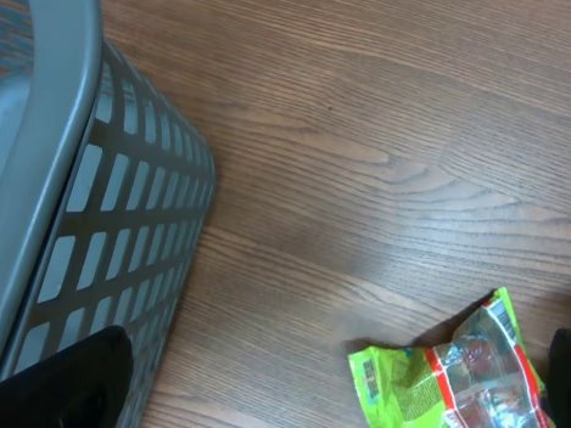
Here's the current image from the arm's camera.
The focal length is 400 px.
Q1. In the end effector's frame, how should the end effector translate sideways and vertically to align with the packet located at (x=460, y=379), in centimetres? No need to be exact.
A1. Shift 11 centimetres right and 21 centimetres down.

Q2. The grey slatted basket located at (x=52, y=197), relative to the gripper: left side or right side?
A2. I'm going with left.

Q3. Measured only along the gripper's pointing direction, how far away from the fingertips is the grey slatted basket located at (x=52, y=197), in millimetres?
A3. I'd say 27 millimetres.

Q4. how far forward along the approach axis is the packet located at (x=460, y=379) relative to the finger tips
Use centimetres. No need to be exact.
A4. 17 centimetres in the pointing direction.

